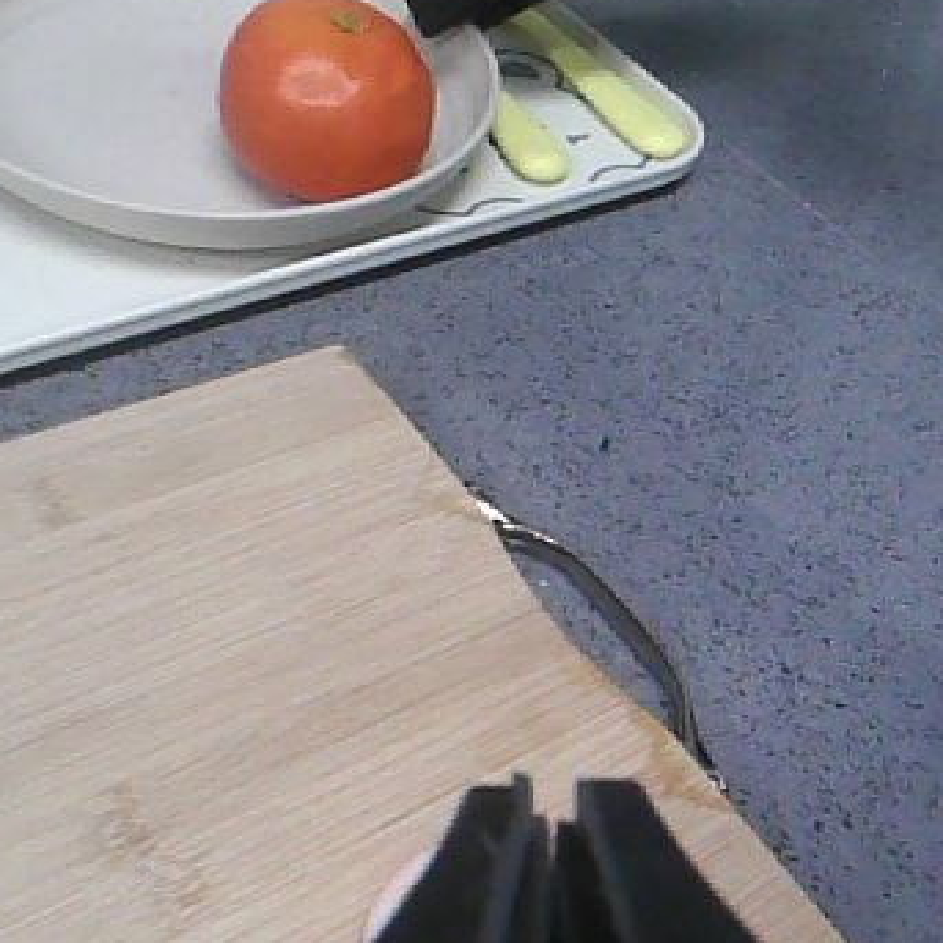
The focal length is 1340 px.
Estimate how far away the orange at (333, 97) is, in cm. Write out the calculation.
True size ≈ 6.9 cm
Edge pixels: (218, 104), (435, 92)
Size in pixels = √((435 - 218)² + (104 - 92)²) = 217 px
Depth = focal length × true size / size in pixels = 1340 × 6.9 / 217 = 42.6 cm
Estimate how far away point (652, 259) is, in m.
0.478
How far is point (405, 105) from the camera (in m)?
0.432
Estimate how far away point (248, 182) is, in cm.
46.6
